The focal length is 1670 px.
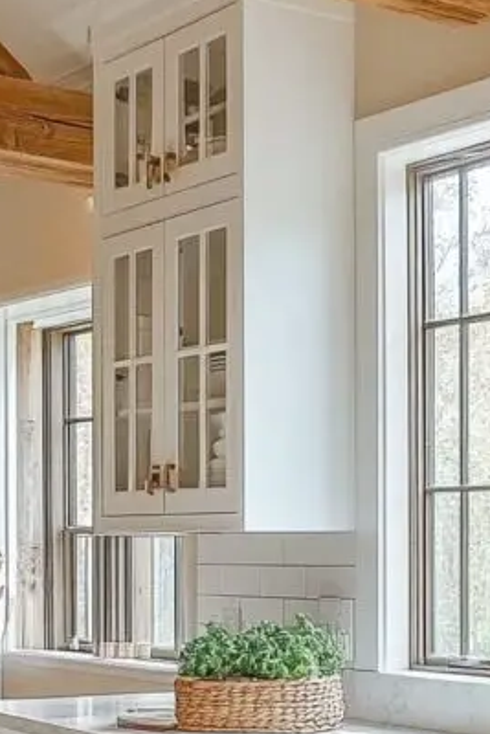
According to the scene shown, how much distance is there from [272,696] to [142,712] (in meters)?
0.47

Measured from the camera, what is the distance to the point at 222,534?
444 cm

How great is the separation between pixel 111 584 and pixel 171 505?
1414mm

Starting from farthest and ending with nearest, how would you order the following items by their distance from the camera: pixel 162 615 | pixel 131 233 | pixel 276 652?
pixel 162 615 > pixel 131 233 > pixel 276 652

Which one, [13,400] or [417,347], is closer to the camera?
[417,347]

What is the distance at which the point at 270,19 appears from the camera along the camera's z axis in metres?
3.91

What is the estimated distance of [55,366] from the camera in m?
5.90

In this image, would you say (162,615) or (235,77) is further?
(162,615)

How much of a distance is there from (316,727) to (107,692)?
1.69 meters

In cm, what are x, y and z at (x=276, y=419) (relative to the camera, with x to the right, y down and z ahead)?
(7, 12, 383)

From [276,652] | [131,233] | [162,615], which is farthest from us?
[162,615]

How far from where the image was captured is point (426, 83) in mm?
3836

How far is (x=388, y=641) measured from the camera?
151 inches

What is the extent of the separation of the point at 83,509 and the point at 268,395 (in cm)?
199

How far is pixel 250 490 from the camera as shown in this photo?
148 inches

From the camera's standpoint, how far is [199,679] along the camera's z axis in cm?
356

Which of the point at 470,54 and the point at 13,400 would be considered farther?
the point at 13,400

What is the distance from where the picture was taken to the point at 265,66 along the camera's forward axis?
3899mm

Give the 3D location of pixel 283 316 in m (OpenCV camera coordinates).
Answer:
(0.09, -0.11, 3.87)

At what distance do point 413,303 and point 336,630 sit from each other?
80 centimetres

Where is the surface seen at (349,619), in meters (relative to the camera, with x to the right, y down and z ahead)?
(0.25, 0.60, 3.96)

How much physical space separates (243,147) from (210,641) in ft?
3.65

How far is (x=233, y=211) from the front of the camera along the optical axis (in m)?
3.86
